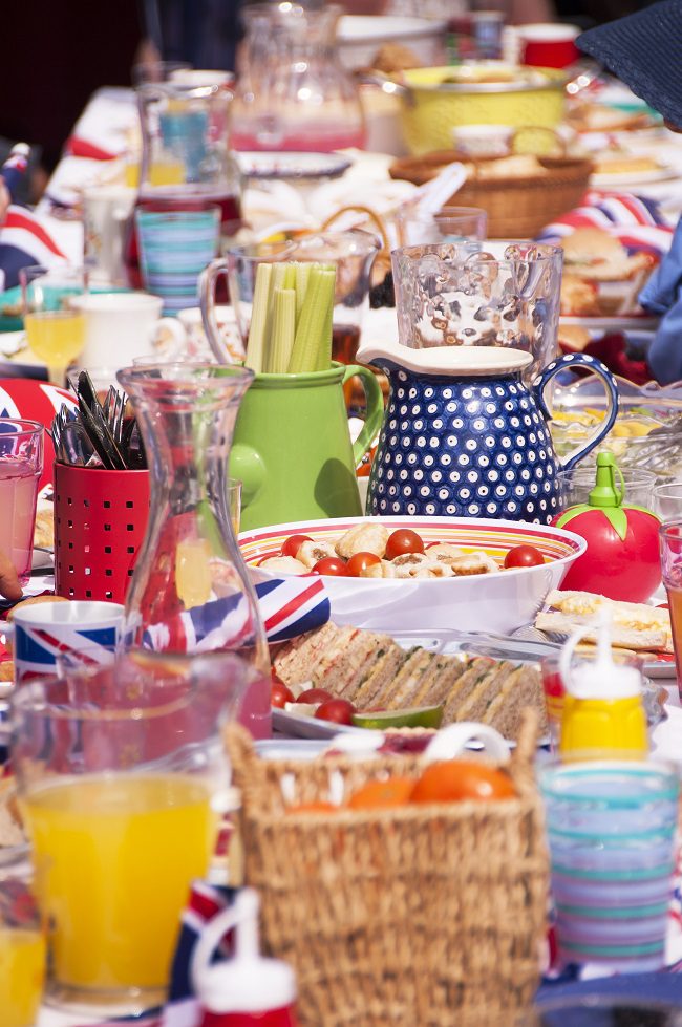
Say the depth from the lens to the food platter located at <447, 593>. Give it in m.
1.81
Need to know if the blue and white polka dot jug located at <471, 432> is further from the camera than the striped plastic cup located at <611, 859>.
Yes
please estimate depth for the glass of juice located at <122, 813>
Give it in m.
1.35
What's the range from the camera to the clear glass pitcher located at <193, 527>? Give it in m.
1.58
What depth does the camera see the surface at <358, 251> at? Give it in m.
2.53
